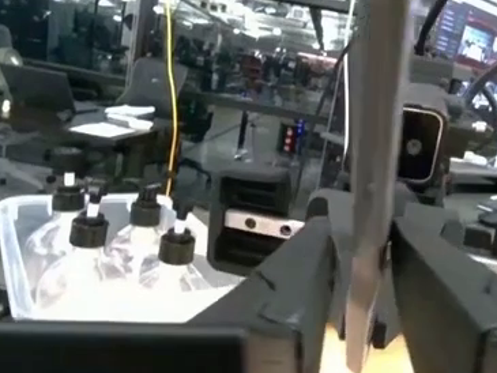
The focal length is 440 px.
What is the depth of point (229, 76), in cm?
361.6
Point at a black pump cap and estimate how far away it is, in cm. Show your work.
Location: (176, 242)
Opposite edges: (159, 247), (194, 247)
Apparent span = 194 - 159 = 35 px
Physical span: about 3.0 cm
Depth = focal length * physical span / apparent span = 440 * 3.0 / 35 = 37.7 cm
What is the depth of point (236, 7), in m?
3.569
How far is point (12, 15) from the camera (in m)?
3.531
